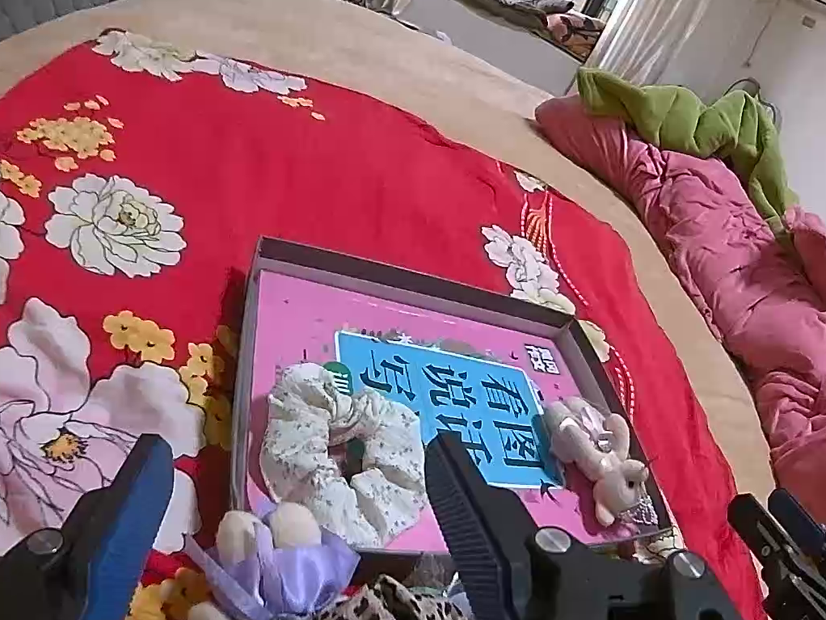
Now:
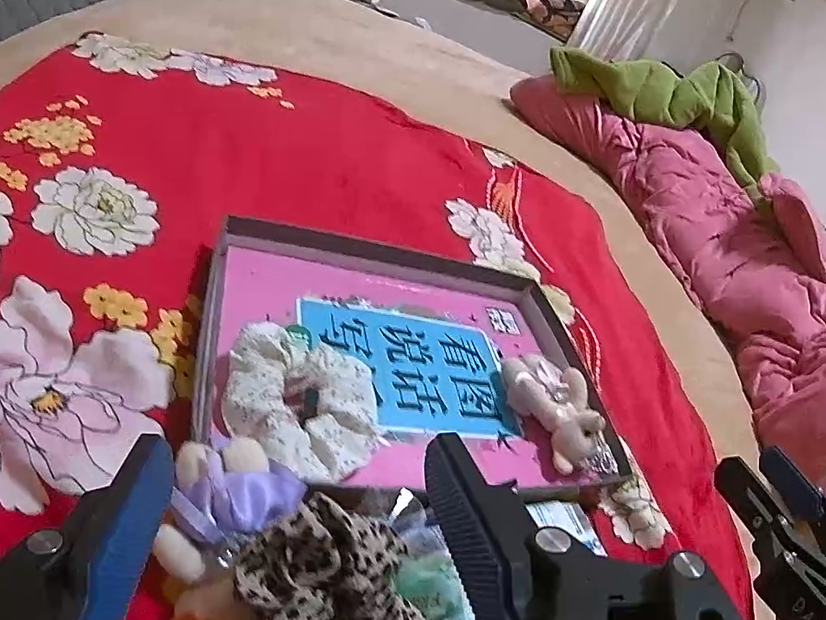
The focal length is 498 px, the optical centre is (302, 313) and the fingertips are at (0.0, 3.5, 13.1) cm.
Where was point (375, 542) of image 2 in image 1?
out of view
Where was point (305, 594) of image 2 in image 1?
out of view
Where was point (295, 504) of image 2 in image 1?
[349, 579]
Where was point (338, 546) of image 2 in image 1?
out of view
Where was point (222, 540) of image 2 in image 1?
out of view
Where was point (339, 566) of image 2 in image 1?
out of view
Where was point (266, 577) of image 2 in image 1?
out of view
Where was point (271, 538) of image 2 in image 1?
out of view
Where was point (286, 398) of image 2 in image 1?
[330, 449]
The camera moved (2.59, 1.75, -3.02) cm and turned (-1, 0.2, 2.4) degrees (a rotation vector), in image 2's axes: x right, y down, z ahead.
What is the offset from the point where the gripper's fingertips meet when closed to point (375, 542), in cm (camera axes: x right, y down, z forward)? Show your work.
Match in image 1: out of view, so can't triangulate
Estimated depth ≈ 18.4 cm
Right of the camera ≈ 2.9 cm
Down from the camera ≈ 9.2 cm
Offset = (right, down, depth) − fingertips = (2.9, 9.2, 18.4) − (0.0, 3.5, 13.1) = (2.9, 5.7, 5.3) cm
Between the fingers? no
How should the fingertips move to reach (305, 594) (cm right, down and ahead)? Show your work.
Match in image 1: out of view, so can't triangulate
Estimated depth ≈ 17.0 cm
Right of the camera ≈ 0.1 cm
Down from the camera ≈ 10.8 cm
Offset = (right, down, depth) − fingertips = (0.1, 10.8, 17.0) − (0.0, 3.5, 13.1) = (0.1, 7.3, 3.9) cm
Between the fingers? no
